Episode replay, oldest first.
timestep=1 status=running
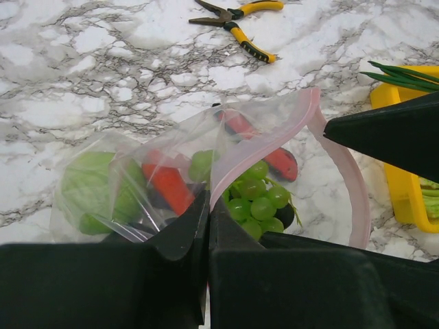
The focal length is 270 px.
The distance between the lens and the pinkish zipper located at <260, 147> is one hundred forty-one millimetres.
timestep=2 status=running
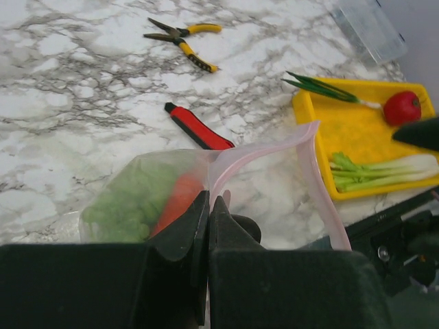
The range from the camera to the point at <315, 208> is five hundred eighteen millimetres.
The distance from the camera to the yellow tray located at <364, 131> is six hundred twenty-three millimetres.
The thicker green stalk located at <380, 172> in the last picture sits five hundred seventy-one millimetres from the camera.
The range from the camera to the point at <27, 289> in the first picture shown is twenty-nine millimetres.
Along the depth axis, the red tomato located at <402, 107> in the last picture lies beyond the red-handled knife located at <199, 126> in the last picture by one hundred forty-four millimetres.
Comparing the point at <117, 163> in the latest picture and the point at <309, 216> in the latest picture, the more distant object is the point at <309, 216> in the latest picture.
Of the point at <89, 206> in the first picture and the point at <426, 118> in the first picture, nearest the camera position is the point at <426, 118> in the first picture.
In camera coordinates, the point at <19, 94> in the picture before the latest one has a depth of three hundred sixty-two millimetres.
